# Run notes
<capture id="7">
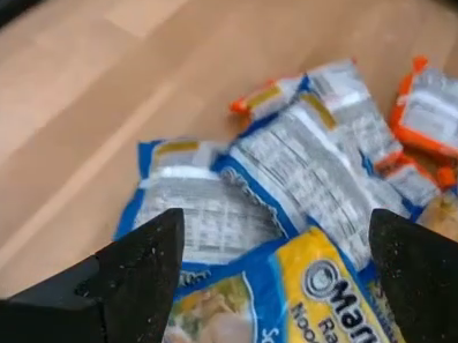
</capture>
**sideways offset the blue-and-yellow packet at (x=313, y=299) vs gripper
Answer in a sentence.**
Taken left-right from the claw, the blue-and-yellow packet at (x=313, y=299) is located 2.9 cm right.

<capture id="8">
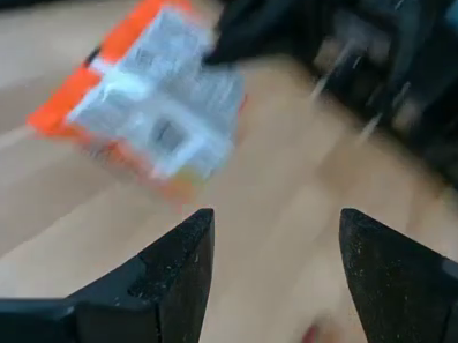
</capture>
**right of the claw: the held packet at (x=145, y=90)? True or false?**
False.

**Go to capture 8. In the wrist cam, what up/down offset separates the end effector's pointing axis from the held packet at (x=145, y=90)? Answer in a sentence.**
In the wrist view, the vertical jog that puts the tool tip in line with the held packet at (x=145, y=90) is 1.5 cm up.

